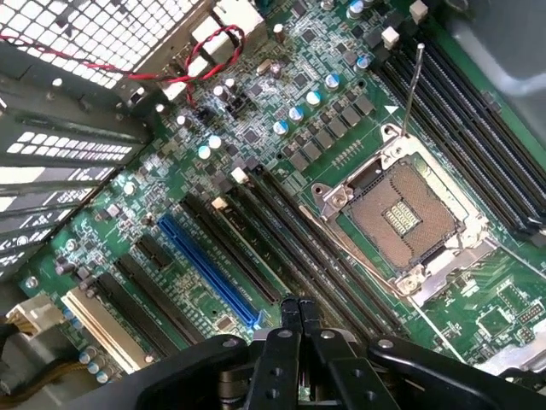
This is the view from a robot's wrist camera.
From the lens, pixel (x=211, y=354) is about 9 centimetres away.
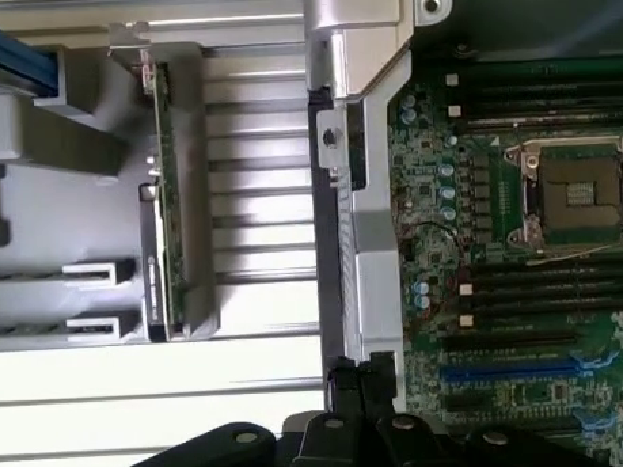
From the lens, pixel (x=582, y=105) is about 35 centimetres away.
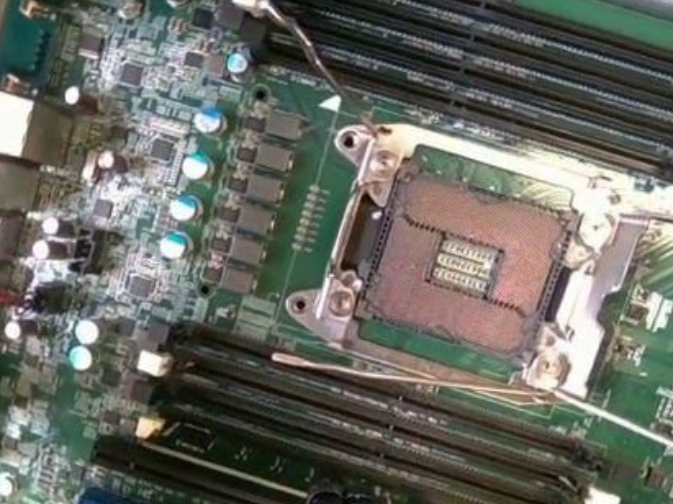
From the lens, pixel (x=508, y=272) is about 21 centimetres away.
